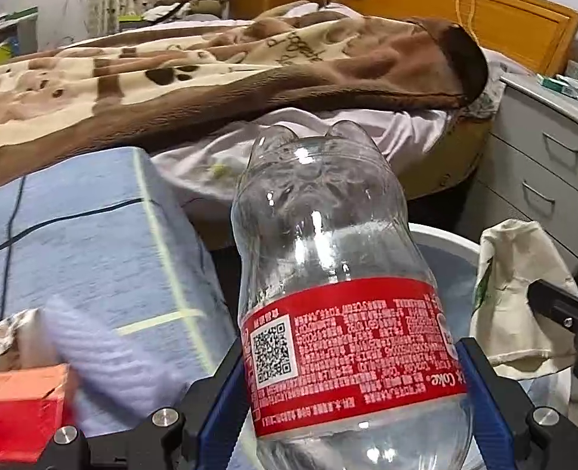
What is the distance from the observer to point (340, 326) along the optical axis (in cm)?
8.5

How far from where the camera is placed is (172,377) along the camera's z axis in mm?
193

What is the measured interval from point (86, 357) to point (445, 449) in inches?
7.79

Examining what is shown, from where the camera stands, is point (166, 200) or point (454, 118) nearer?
point (166, 200)

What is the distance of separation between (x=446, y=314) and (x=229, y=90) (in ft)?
1.630

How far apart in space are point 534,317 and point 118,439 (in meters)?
0.200

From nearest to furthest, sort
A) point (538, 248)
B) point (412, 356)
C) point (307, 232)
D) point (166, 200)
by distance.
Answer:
point (412, 356), point (307, 232), point (538, 248), point (166, 200)

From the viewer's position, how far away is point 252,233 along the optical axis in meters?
0.115

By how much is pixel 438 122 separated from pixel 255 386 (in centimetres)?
76.4

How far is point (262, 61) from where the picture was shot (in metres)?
0.945

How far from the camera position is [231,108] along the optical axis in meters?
0.600

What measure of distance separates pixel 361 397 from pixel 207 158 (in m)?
0.540

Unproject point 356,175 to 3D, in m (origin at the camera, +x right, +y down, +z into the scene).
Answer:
(0.021, -0.019, 0.115)

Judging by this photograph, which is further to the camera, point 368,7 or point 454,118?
point 368,7

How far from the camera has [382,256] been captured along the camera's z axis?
98 mm

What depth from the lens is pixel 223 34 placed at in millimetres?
1037

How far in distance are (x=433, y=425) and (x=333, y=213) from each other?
65 millimetres

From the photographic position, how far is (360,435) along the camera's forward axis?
0.073 meters

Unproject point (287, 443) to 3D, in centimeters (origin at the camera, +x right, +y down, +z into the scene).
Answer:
(-0.2, 5.0, 7.9)

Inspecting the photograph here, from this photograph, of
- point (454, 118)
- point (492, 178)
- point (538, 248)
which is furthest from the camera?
point (492, 178)

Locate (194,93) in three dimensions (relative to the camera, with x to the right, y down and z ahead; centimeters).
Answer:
(-17.2, -24.4, 59.4)

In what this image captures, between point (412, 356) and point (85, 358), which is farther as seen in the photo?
point (85, 358)

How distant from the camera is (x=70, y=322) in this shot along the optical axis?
0.200 meters
